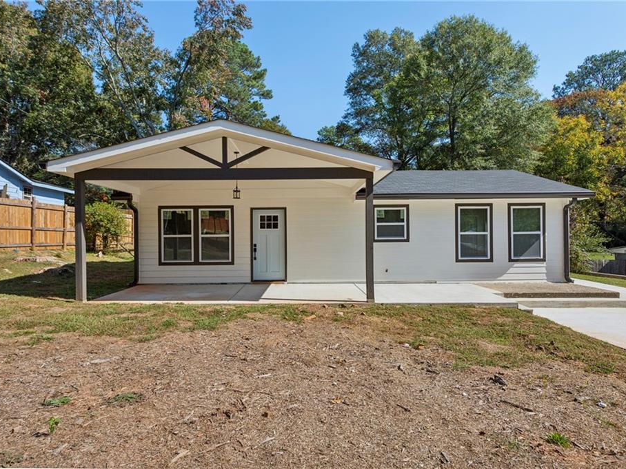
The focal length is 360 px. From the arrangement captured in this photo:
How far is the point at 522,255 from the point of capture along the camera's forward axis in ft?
32.6

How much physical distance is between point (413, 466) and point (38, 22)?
27.8 m

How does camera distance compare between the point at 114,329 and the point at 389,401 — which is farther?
the point at 114,329

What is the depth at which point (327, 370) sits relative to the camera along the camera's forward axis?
374 cm

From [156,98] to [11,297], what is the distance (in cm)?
1943

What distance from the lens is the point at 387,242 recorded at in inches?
391

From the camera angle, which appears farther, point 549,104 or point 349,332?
point 549,104

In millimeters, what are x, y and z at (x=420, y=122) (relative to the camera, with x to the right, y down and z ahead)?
(6851, -7139, 23131)

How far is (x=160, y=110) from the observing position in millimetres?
23935

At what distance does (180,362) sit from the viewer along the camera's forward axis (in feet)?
12.8

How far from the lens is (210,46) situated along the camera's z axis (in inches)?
847

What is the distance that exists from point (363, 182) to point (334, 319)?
3.72m

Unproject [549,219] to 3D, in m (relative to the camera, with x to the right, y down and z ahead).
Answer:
(6.40, -0.41, 9.91)

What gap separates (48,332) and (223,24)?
20818 millimetres

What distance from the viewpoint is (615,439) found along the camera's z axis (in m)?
2.57

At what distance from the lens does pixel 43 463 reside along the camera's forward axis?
221 centimetres

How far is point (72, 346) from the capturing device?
442cm

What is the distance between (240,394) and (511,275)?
9050 mm

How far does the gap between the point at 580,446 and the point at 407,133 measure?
75.6 ft

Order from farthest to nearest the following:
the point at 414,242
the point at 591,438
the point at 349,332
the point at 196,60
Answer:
the point at 196,60
the point at 414,242
the point at 349,332
the point at 591,438

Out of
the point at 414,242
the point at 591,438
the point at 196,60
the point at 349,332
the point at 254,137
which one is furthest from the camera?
the point at 196,60

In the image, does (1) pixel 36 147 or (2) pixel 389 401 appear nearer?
(2) pixel 389 401

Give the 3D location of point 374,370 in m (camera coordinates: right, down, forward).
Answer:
(0.63, 1.41, 3.75)
